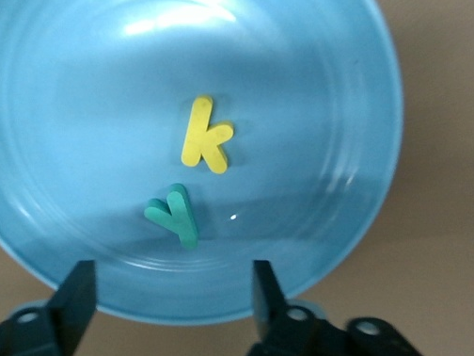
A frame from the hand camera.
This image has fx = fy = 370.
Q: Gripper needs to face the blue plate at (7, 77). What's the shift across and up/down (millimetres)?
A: left: 77; up: 89
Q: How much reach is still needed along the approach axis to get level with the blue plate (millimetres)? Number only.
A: 10
